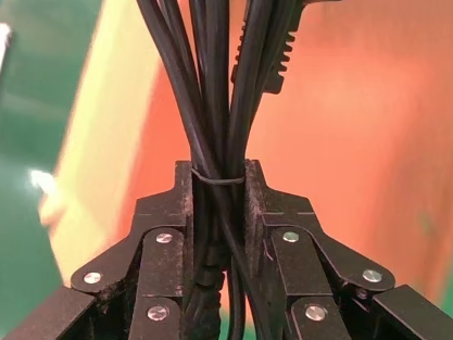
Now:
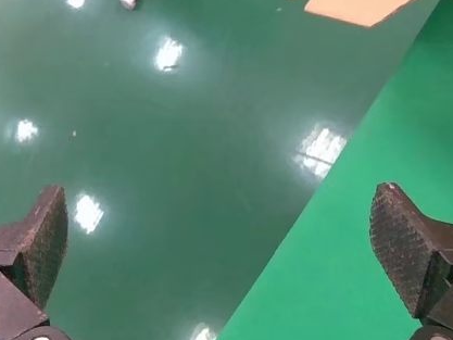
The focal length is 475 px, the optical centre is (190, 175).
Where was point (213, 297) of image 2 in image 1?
out of view
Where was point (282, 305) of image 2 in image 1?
out of view
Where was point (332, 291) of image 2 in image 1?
out of view
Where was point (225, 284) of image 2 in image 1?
out of view
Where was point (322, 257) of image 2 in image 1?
out of view
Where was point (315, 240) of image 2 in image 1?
out of view
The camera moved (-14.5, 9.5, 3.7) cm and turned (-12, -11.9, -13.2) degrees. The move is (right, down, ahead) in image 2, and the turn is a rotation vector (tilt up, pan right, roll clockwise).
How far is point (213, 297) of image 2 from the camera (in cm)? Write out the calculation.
Same point in image 1: out of view, so can't triangulate
Depth by eye: about 45.7 cm
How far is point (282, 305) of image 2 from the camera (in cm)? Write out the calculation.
Same point in image 1: out of view, so can't triangulate
Depth by eye: about 38.4 cm
